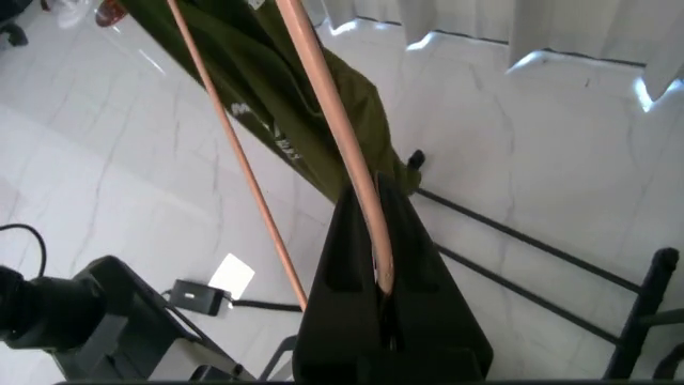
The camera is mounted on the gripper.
Find which of the surface at (478, 139) and the surface at (46, 34) lies farther from the camera.
A. the surface at (478, 139)
B. the surface at (46, 34)
B. the surface at (46, 34)

What's the spatial distance between the surface at (478, 139) and the surface at (233, 340)?
A. 58.2cm
B. 109.9cm
B. 109.9cm

Depth to the surface at (634, 348), please.
A. 150.3cm
B. 82.3cm
B. 82.3cm

what is distance between the surface at (46, 34) and the surface at (592, 290)
A. 1381.8cm
B. 728.0cm
C. 383.5cm
D. 2623.0cm
C. 383.5cm

Need depth of the surface at (592, 290) from the camera.
A. 44.5cm
B. 91.3cm
B. 91.3cm

Work out how far the surface at (57, 293) is from the camera's viewpoint.
A. 42.6cm
B. 90.5cm
A. 42.6cm

